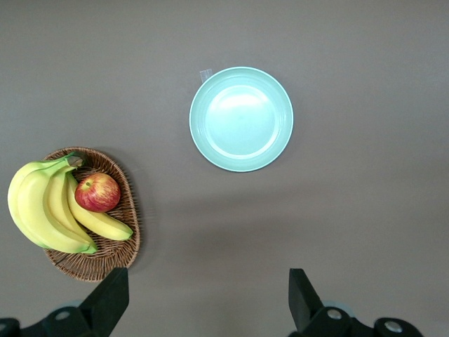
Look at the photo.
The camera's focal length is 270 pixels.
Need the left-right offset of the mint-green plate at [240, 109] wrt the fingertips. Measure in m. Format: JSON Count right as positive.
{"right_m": 0.037}

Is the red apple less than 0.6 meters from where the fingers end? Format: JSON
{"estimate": true}

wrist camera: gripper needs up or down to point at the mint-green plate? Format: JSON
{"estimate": "up"}

